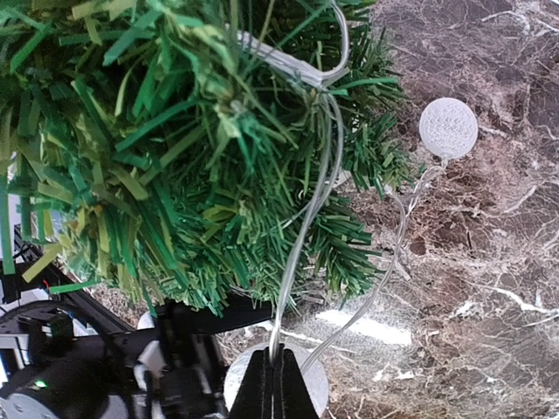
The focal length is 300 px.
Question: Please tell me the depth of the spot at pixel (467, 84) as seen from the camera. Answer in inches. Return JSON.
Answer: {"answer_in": 8.6}

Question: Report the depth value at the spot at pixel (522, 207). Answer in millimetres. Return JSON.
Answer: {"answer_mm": 205}

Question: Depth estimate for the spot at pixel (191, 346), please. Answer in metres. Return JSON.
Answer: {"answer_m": 0.191}

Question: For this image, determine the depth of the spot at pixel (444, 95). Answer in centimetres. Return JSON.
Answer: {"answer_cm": 22.9}

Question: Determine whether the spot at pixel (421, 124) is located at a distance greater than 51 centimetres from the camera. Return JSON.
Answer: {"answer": false}

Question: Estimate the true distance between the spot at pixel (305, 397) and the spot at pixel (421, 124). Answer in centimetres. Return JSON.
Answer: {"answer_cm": 24.6}

